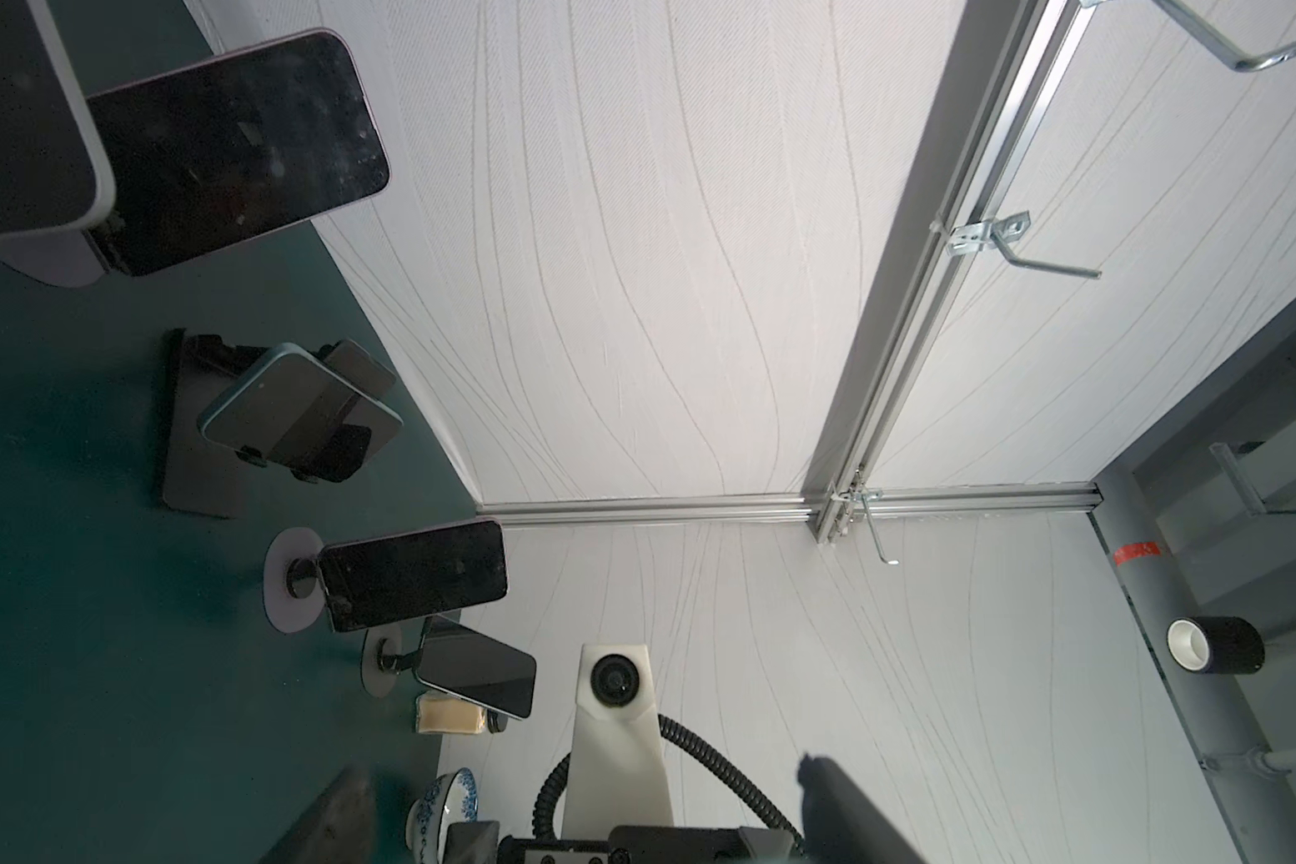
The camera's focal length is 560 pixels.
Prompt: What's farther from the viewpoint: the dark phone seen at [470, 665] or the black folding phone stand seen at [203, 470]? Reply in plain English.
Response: Probably the dark phone.

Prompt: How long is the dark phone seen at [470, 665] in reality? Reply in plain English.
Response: About 14.0 cm.

